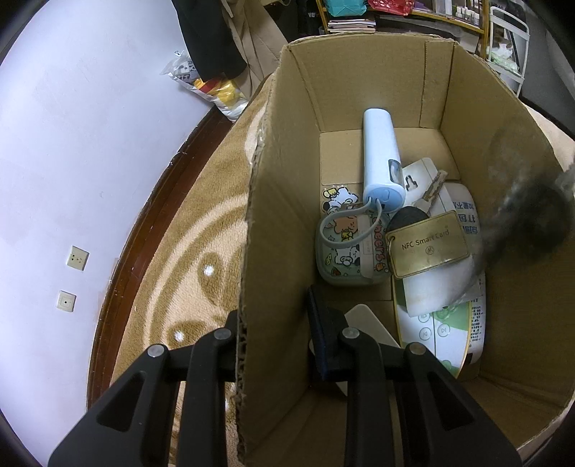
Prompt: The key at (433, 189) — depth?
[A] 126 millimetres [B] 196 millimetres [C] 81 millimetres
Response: A

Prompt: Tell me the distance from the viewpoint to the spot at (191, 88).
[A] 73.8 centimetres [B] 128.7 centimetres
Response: A

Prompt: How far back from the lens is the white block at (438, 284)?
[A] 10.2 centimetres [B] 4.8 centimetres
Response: A

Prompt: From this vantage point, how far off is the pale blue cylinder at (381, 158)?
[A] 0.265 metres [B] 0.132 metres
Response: B

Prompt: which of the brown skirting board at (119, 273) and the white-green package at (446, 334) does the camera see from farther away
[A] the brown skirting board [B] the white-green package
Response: A

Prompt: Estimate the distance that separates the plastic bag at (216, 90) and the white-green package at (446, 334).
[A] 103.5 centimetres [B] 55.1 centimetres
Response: A

